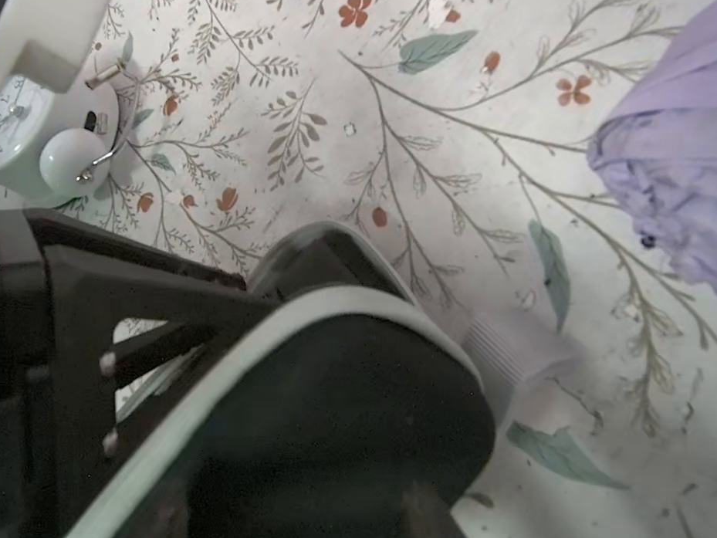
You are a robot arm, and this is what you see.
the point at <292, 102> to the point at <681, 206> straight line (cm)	17
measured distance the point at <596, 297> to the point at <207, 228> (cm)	17
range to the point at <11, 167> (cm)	26
